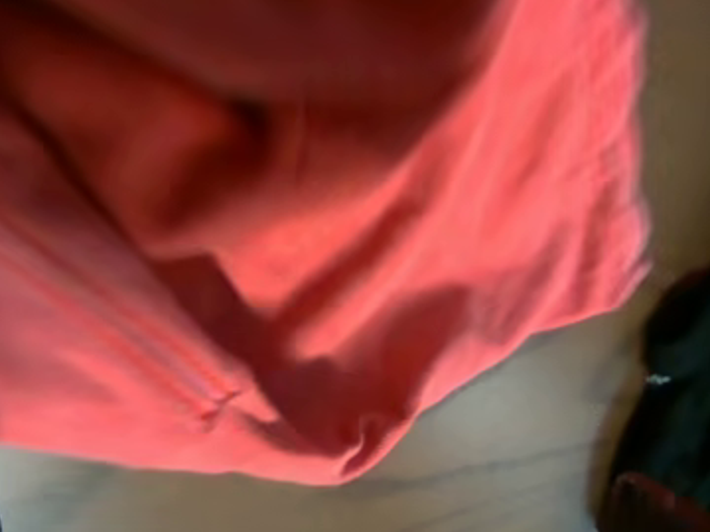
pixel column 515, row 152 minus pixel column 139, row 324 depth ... 80 millimeters
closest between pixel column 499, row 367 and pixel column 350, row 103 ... pixel column 350, row 103
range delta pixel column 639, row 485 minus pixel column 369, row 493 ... -119 millimeters
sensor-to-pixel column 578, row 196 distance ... 211 millimeters
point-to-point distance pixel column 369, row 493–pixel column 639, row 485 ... 132 millimeters
